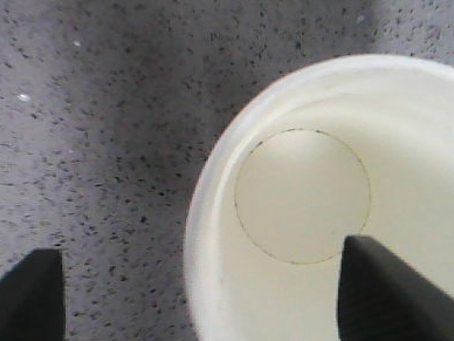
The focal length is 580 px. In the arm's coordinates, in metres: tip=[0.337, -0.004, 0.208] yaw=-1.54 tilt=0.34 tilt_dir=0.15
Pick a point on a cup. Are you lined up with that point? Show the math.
Cup: at (405, 152)
Going straight down, the gripper lands at: (203, 270)
Error right in the image: about 0.063 m
Error up in the image: about 0.023 m
Image right, in the arm's axes = (cos(yaw), sin(yaw)) = (cos(-1.54), sin(-1.54)) = (0.031, -1.000)
Image up, in the arm's axes = (-sin(yaw), cos(yaw)) = (1.000, 0.031)
Move = error right * image right + error up * image up = 0.063 * (0.031, -1.000) + 0.023 * (1.000, 0.031) = (0.025, -0.062) m
Target = tip + move = (0.337, -0.004) + (0.025, -0.062) = (0.362, -0.066) m
Length of the move = sqrt(0.025^2 + (-0.062)^2) = 0.067 m
Lined up (within 0.02 m)? 0.067 >= 0.02, so no
